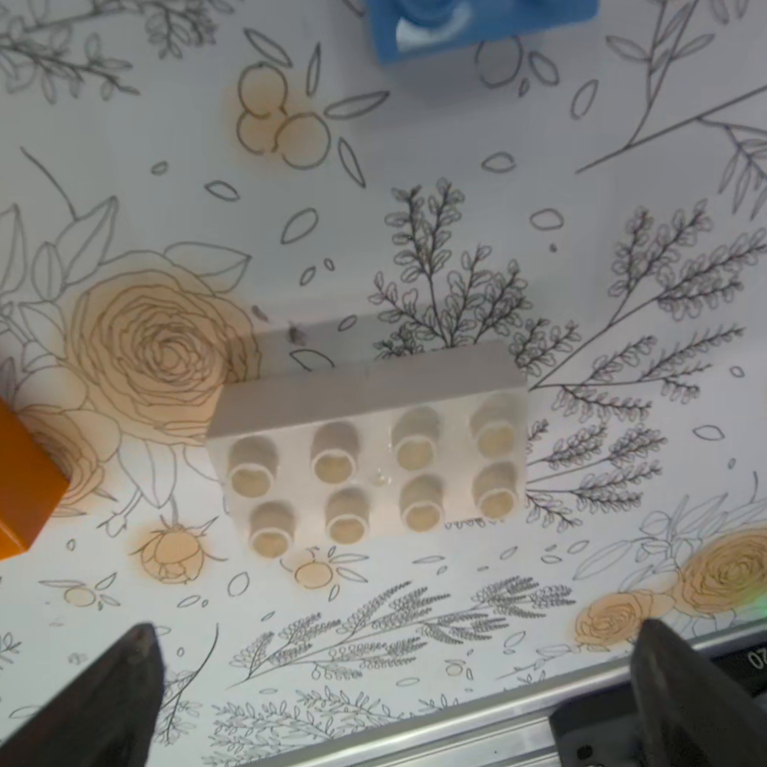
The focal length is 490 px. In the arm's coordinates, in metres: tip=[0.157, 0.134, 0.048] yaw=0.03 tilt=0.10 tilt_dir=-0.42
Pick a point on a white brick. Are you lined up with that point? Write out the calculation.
White brick: pixel (370, 457)
Spot straight below the gripper: (380, 496)
Gap right in the picture: about -0.003 m
Gap up in the picture: about 0.027 m
Picture right, in the arm's axes = (cos(yaw), sin(yaw)) = (cos(0.03), sin(0.03)) = (1.000, 0.030)
Picture up, in the arm's axes = (-sin(yaw), cos(yaw)) = (-0.030, 1.000)
Move = gap right * picture right + gap up * picture up = -0.003 * (1.000, 0.030) + 0.027 * (-0.030, 1.000) = (-0.004, 0.027) m
New position = tip + move = (0.157, 0.134) + (-0.004, 0.027) = (0.153, 0.161) m
Distance to move = sqrt((-0.004)^2 + 0.027^2) = 0.027 m
Lined up (within 0.02 m)? 0.027 >= 0.02, so no
